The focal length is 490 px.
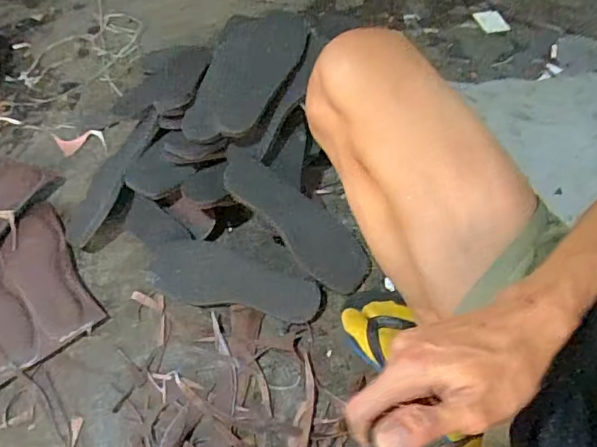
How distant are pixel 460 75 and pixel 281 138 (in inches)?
18.84

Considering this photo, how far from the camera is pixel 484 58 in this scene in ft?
3.51

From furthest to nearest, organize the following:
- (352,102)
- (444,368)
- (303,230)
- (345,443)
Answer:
(303,230)
(345,443)
(352,102)
(444,368)

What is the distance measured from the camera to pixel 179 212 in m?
0.79

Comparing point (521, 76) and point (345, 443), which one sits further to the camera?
point (521, 76)

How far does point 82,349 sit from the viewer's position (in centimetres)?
71.0

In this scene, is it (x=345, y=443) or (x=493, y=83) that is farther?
(x=493, y=83)

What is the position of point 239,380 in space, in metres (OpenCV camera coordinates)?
(-0.082, 0.215, 0.671)

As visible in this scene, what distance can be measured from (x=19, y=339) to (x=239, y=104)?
0.48 metres

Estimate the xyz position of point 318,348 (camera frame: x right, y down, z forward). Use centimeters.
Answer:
(2.8, 17.8, 69.5)

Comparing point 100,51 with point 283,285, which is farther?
point 100,51

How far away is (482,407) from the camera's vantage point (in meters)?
0.30

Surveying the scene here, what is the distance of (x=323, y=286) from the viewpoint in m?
0.74

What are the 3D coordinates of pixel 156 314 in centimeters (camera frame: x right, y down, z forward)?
(-21.5, 13.8, 74.0)

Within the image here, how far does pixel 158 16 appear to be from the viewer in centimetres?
115.7

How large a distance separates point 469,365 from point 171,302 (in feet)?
1.73

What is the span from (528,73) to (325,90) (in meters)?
0.79

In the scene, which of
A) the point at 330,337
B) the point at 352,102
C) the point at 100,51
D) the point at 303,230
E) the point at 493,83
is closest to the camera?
the point at 352,102

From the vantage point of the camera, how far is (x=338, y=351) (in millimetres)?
692

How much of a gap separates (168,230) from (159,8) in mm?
665

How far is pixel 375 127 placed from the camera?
1.432 feet

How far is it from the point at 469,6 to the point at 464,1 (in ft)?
0.07

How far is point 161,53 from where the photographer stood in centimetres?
112.0
